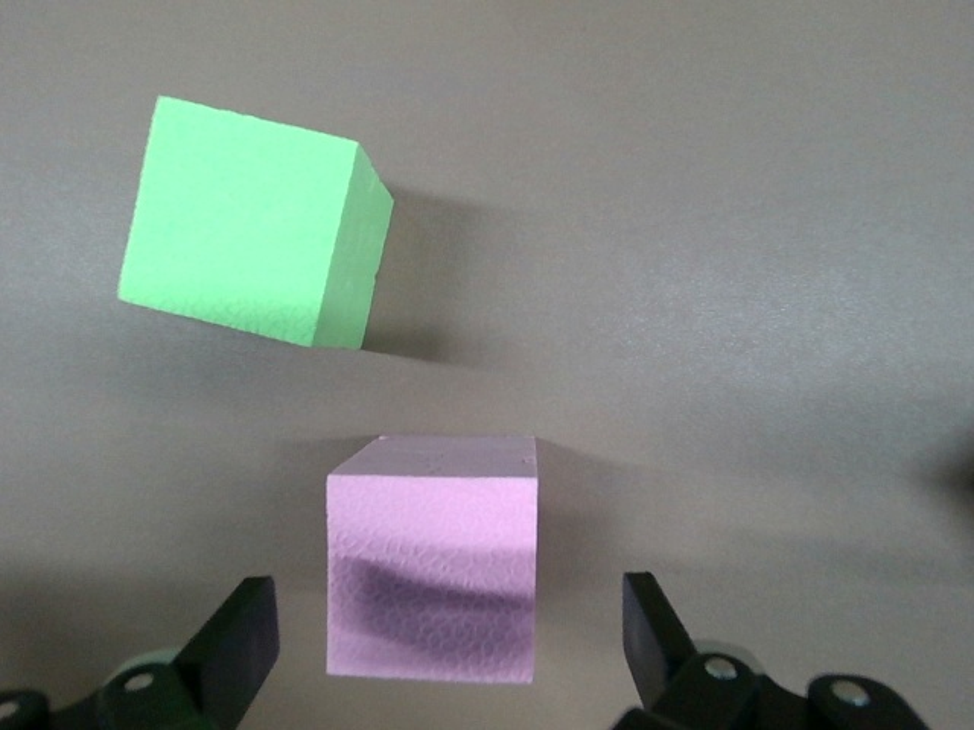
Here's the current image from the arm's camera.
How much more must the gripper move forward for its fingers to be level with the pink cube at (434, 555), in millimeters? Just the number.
8
